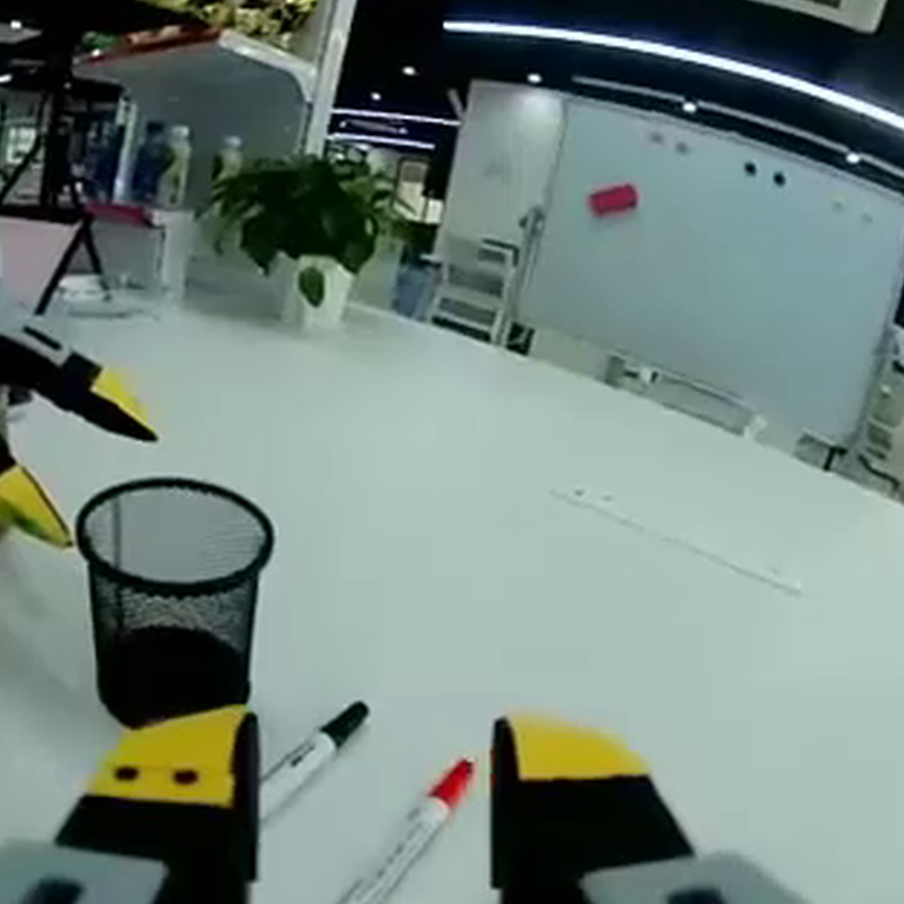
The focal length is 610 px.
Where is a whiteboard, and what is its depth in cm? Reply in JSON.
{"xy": [751, 268], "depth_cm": 115.0}
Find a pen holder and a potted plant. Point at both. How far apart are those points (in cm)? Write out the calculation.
Pen holder: at (172, 549), depth ≈ 29.2 cm
Potted plant: at (308, 215), depth ≈ 97.4 cm
Gap in the image plane ≈ 41.3 cm
Depth gap = 97.4 - 29.2 = 68.2 cm
Total distance = sqrt(gap in the image plane^2 + depth gap^2) = sqrt(41.3^2 + 68.2^2) = 79.7 cm
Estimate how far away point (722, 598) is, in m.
0.464
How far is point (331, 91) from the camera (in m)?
1.245
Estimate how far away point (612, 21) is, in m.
3.299
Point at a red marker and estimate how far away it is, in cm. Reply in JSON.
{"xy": [381, 882], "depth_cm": 19.0}
